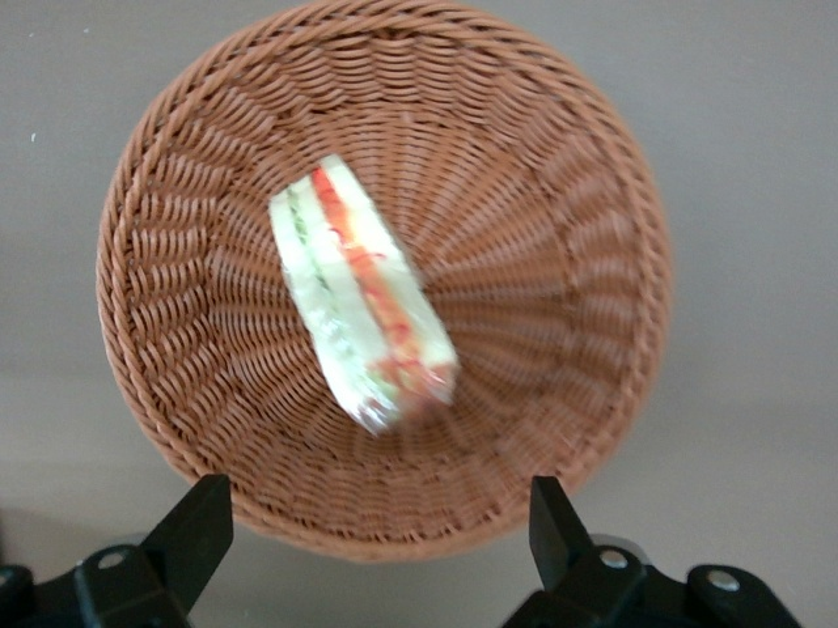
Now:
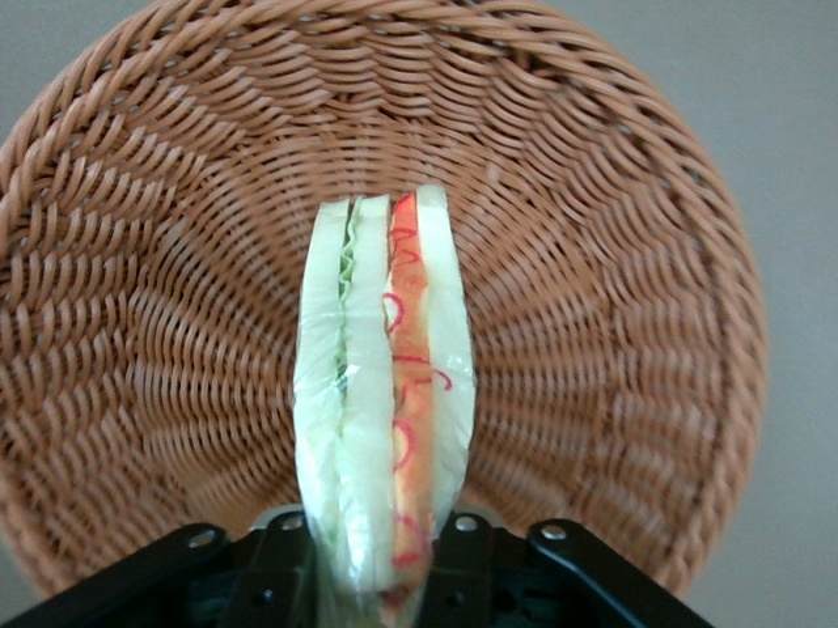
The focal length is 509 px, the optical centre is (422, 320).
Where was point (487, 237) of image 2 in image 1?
[424, 163]
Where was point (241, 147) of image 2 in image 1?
[234, 181]
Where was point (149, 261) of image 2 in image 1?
[210, 285]
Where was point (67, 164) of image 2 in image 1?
[137, 237]
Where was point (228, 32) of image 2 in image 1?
[196, 107]
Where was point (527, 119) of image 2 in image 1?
[409, 70]
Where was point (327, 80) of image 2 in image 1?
[270, 108]
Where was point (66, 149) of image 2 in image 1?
[133, 228]
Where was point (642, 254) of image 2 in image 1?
[530, 123]
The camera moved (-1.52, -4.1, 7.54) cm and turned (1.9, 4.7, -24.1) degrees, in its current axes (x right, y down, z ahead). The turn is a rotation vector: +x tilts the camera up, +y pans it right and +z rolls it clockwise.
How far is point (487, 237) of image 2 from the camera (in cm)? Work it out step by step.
Same point in image 1: (424, 163)
Lens distortion: small
Corrected for the turn = (424, 163) rotated by (-1.9, -4.7, 24.1) degrees = (443, 187)
Disparity in y = 187 - 237 = -50 px
Pixels from centre = 187 - 320 = -133 px
Depth = (focal length · move down - pixels from centre · move ahead) / disparity = (509 · (-4.1) - (-133) · 7.54) / (-50) = (-2086.9 - (-1002.82)) / (-50) = -1084.08 / (-50) = 21.7 cm
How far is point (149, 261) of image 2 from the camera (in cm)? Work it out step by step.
Same point in image 1: (210, 285)
Lens distortion: small
Corrected for the turn = (210, 285) rotated by (-1.9, -4.7, 24.1) degrees = (192, 206)
Disparity in y = 206 - 261 = -55 px
Pixels from centre = 206 - 320 = -114 px
Depth = (focal length · move down - pixels from centre · move ahead) / disparity = (509 · (-4.1) - (-114) · 7.54) / (-55) = (-2086.9 - (-859.56)) / (-55) = -1227.34 / (-55) = 22.3 cm
